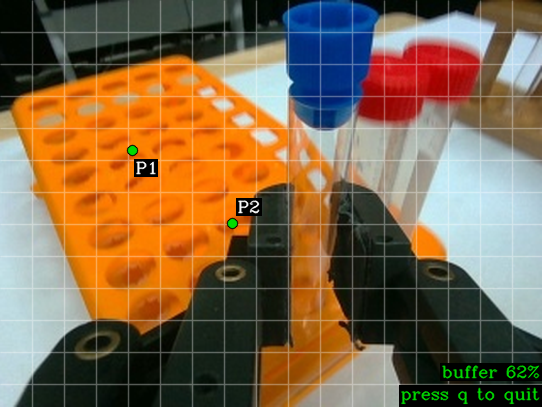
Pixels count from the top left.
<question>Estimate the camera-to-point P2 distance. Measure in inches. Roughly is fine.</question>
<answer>Approximately 6 in.</answer>
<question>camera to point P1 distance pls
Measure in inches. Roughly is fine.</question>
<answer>Approximately 8 in.</answer>
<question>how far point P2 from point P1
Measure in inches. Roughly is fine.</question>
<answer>Approximately 3 in.</answer>
